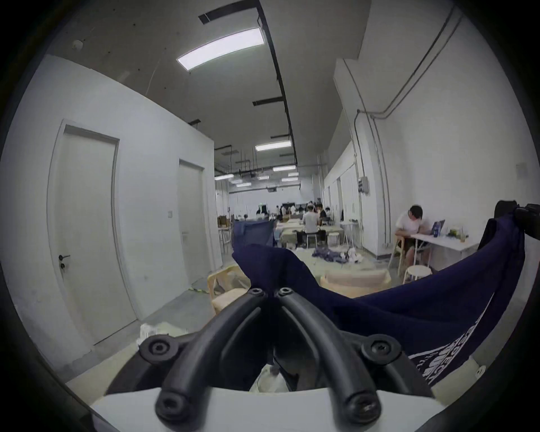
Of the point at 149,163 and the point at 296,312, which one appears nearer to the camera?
the point at 296,312

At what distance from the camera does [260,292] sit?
90 millimetres

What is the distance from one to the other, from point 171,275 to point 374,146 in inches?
178.42

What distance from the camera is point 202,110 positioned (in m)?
4.758

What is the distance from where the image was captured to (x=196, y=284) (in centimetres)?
258.9

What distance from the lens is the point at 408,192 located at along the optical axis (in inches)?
93.57

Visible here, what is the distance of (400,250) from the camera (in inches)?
79.00

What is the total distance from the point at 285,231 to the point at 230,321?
17.388 ft

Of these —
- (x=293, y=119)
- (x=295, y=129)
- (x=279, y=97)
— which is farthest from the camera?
(x=295, y=129)

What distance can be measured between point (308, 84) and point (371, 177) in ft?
12.041

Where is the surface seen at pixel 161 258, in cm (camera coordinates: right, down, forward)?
(-156.0, 59.7, 191.4)

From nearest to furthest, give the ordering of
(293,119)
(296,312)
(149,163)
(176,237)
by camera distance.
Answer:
(296,312) → (149,163) → (176,237) → (293,119)

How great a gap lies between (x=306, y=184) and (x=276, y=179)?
1.417 metres

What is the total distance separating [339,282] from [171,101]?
6.374 metres

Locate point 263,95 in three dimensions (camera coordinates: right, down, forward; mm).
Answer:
(-211, -4165, 4469)

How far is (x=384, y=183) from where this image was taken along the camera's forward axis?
275.9 centimetres

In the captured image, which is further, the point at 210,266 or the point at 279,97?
the point at 279,97

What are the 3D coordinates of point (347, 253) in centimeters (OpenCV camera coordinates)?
(108.3, 51.8, 203.9)

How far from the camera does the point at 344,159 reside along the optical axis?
15.333ft

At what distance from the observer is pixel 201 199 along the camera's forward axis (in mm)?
3142

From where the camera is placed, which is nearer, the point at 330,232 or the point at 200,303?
the point at 200,303

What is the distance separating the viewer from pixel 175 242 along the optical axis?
223.4 cm

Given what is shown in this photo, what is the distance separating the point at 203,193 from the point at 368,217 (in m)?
3.782
